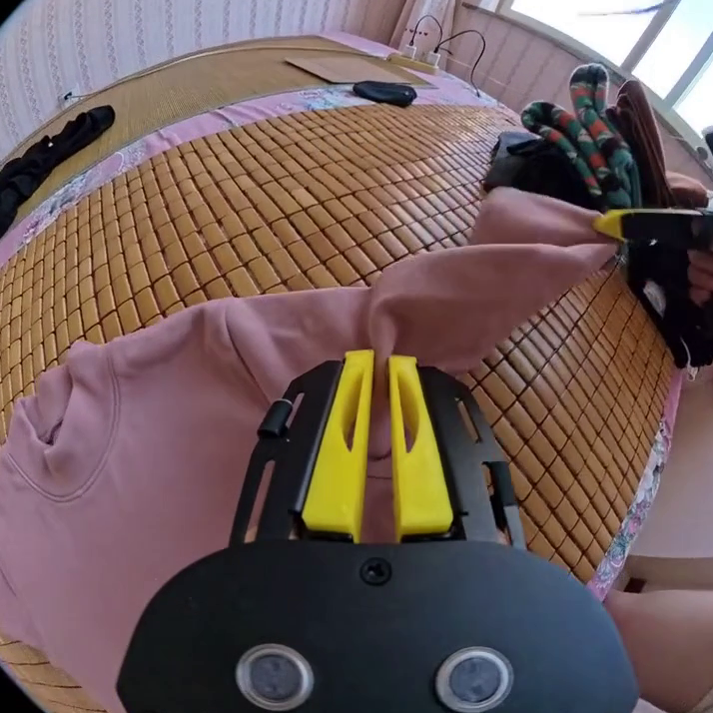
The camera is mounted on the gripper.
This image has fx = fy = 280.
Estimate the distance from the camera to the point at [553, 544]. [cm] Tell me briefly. Around 20.3 cm.
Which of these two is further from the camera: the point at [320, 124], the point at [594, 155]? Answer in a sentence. That's the point at [320, 124].
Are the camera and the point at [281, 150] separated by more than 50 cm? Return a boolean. False
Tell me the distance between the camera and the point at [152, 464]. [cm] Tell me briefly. 18.8 cm or so.
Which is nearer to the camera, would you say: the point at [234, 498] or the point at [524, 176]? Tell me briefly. Going with the point at [234, 498].
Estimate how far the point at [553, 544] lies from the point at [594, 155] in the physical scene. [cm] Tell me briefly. ~56.8 cm
